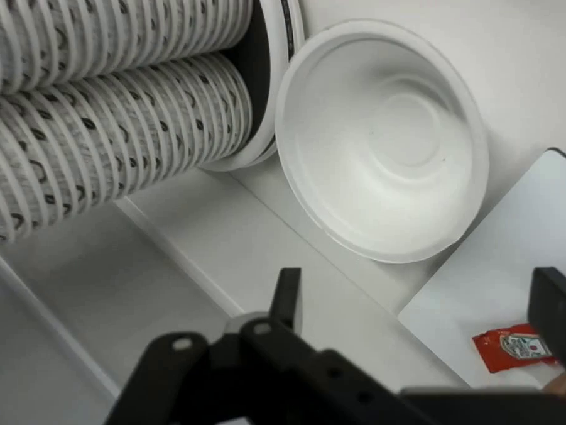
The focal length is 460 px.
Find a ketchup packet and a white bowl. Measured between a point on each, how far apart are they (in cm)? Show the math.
Ketchup packet: at (514, 346), depth ≈ 34.2 cm
White bowl: at (380, 141), depth ≈ 34.2 cm
Offset in the image plane ≈ 18.2 cm
Depth offset = 34.2 − 34.2 = 0.0 cm
Total distance = √(offset in the image plane² + depth offset²) = √(18.2² + 0.0²) = 18.2 cm
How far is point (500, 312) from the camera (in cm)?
34.2
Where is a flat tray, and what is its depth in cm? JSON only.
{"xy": [511, 249], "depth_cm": 31.5}
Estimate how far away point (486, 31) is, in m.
0.27
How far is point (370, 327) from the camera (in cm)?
41.5
